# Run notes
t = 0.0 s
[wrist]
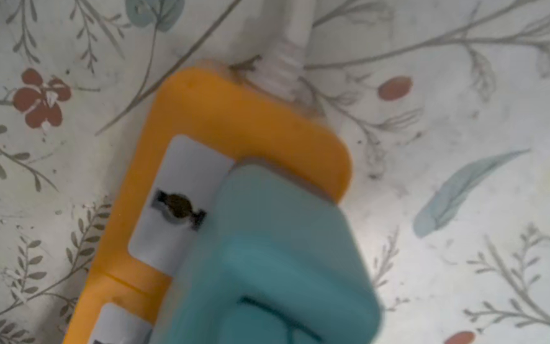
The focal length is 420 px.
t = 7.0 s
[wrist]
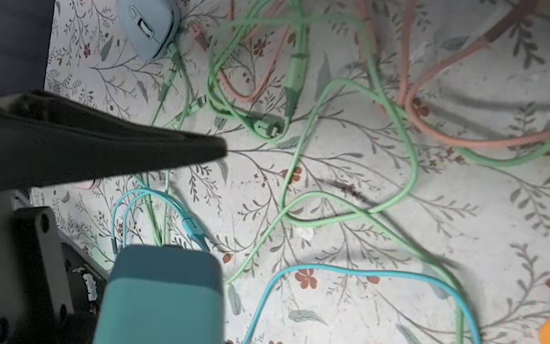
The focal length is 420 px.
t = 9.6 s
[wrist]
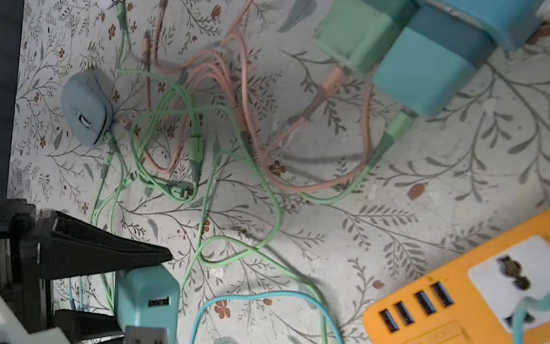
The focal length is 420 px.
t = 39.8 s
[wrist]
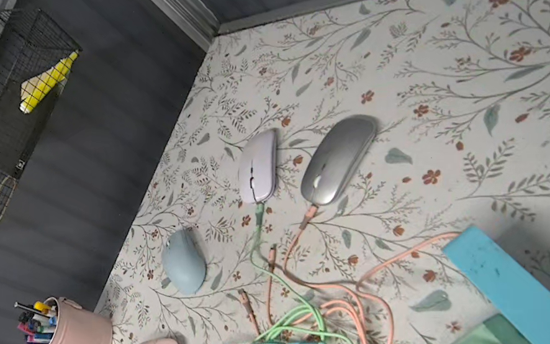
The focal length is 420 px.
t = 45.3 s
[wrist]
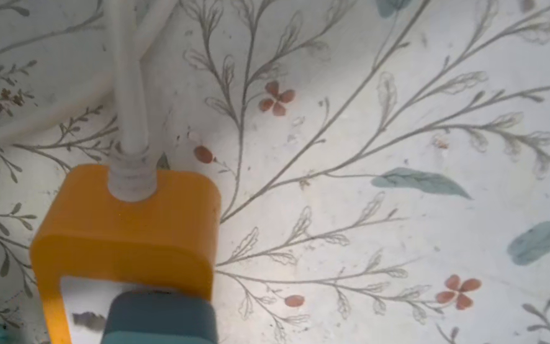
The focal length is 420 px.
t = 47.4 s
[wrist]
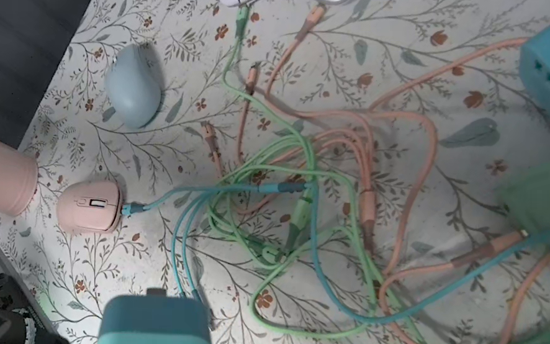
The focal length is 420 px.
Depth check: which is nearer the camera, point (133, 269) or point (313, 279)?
point (313, 279)

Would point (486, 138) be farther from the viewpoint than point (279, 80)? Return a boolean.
false

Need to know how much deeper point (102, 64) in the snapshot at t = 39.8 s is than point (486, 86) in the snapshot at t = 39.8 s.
26.2 cm

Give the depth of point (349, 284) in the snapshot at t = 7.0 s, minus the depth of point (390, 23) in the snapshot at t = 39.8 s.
-32.8 cm

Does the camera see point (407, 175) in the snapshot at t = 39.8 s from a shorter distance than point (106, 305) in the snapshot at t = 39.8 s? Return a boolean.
true

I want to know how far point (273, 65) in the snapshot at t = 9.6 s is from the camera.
37.3 cm

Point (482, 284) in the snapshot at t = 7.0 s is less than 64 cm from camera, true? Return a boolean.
true

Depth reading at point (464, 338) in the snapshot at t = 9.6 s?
24.4 cm

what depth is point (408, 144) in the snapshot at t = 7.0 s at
27.0 cm

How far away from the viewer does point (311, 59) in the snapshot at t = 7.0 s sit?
34.3 cm

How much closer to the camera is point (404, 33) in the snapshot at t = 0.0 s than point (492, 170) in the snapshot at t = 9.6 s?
15.3 cm

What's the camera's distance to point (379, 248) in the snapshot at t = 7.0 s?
29.9 cm

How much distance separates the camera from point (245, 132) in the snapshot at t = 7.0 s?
37.5 cm

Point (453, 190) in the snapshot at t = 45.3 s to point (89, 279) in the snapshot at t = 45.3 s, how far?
13.8 cm

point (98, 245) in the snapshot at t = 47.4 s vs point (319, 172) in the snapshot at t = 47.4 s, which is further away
point (98, 245) in the snapshot at t = 47.4 s

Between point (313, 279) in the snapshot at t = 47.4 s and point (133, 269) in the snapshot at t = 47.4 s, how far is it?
19.5 cm

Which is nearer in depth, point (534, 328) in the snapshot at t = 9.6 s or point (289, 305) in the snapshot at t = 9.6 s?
point (534, 328) in the snapshot at t = 9.6 s

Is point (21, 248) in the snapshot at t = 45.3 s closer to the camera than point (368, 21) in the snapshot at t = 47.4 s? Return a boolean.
true

